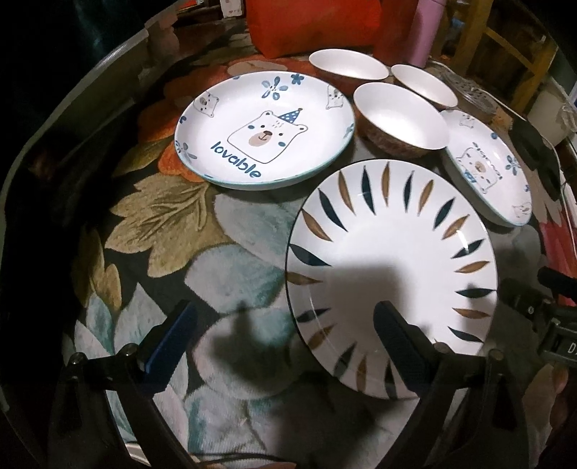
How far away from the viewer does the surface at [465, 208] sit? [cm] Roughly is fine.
Estimated at 17 centimeters.
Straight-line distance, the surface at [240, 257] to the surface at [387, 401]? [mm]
It comes to 178 millimeters.
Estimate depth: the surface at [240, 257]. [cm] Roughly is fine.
The surface at [240, 257] sits about 18 centimeters away.
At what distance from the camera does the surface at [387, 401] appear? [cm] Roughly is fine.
14 centimeters, roughly.
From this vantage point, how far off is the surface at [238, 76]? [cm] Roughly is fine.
22 centimeters.
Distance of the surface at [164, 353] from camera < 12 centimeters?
Yes.
